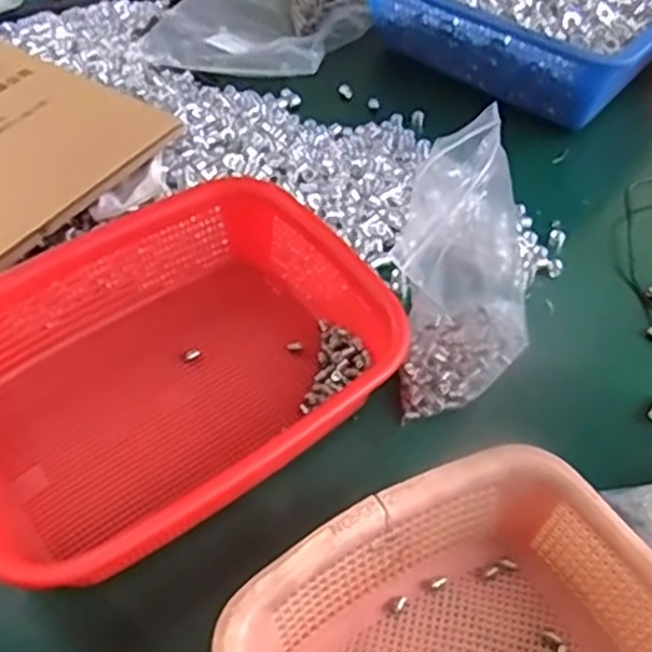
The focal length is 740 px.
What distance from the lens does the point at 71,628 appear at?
41.7 centimetres

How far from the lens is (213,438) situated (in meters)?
0.495

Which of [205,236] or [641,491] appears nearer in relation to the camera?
[641,491]

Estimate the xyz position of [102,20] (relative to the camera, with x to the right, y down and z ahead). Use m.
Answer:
(-0.234, -0.320, 0.818)

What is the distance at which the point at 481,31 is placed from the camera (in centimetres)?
70.5

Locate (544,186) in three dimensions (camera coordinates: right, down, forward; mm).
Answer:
(197, -124, 667)

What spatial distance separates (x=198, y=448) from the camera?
1.619ft

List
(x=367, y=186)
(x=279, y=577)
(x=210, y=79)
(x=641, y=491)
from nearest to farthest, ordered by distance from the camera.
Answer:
1. (x=279, y=577)
2. (x=641, y=491)
3. (x=367, y=186)
4. (x=210, y=79)

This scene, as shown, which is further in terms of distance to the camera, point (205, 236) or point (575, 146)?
point (575, 146)

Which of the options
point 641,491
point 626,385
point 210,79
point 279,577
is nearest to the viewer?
point 279,577

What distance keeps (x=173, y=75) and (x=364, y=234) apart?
0.281 meters

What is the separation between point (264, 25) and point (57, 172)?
1.126 feet

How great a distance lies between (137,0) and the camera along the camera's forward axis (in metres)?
0.852

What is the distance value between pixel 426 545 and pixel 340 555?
0.218 ft

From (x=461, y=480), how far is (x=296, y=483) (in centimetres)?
13.4

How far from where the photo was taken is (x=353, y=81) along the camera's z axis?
789 millimetres

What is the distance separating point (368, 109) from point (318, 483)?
1.360ft

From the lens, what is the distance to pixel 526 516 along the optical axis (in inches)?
16.36

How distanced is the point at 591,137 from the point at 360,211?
0.257 m

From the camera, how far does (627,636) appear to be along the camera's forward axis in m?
0.382

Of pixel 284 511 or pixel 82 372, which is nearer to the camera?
pixel 284 511

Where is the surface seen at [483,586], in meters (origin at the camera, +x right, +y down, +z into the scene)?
(0.093, 0.154, 0.420)

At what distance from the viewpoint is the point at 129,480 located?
0.479m
